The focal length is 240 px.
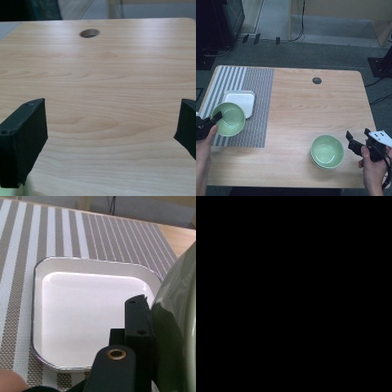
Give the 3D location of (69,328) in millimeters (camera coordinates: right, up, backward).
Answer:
(-27, -34, -243)

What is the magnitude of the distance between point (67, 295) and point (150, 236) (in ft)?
0.753

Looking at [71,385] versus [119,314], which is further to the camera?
[119,314]

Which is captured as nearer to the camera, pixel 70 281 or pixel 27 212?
pixel 70 281

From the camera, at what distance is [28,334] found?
0.230 m

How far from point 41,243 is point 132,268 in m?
0.129

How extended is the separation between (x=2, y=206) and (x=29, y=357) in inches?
10.94

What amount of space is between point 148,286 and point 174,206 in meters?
2.578

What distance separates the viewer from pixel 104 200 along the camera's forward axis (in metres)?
1.745

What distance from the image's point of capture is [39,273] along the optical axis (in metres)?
0.278

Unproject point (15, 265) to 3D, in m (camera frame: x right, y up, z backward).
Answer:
(-0.095, 0.033, -0.300)

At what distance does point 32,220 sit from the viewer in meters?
0.386

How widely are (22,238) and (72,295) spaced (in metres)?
0.124

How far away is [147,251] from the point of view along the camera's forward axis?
1.281ft

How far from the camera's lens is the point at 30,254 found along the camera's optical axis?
32.1 centimetres

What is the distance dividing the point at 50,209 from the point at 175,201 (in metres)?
1.432

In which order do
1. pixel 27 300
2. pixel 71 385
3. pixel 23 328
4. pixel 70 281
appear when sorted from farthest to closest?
pixel 70 281
pixel 27 300
pixel 23 328
pixel 71 385

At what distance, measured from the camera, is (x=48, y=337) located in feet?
0.750

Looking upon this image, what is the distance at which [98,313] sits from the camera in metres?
0.264

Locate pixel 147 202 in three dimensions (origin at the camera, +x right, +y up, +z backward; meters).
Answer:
(0.519, 0.954, -2.494)

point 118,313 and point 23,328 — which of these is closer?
point 23,328

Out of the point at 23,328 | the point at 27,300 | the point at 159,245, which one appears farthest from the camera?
the point at 159,245

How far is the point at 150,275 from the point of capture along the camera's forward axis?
30.9 cm
